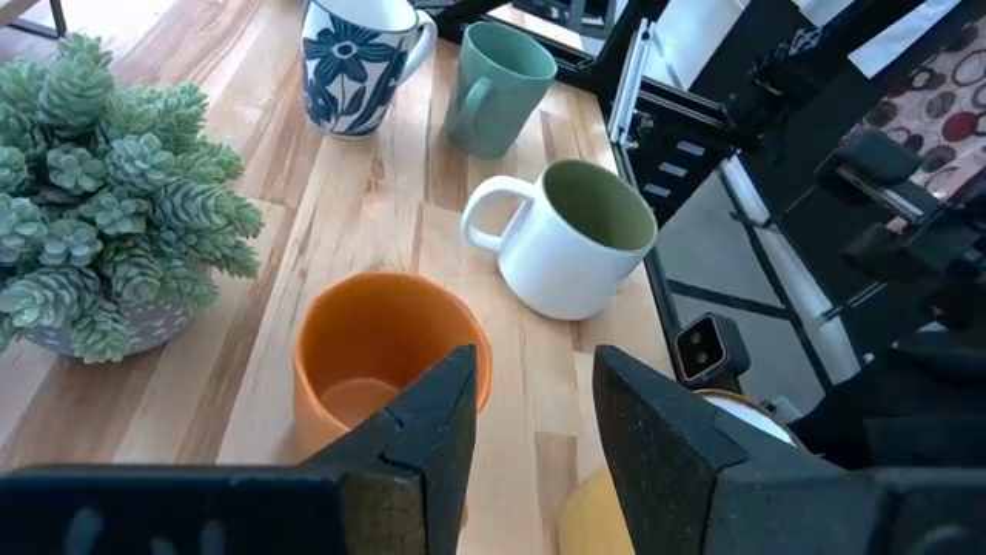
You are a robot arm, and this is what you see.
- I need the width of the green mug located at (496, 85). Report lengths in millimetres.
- roughly 77 millimetres
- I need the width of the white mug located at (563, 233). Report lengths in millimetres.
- roughly 118 millimetres
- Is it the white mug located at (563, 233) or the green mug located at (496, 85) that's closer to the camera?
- the white mug
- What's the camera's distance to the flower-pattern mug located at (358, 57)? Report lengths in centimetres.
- roughly 37.7 centimetres
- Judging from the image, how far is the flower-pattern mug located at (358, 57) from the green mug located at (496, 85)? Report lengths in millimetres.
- roughly 120 millimetres
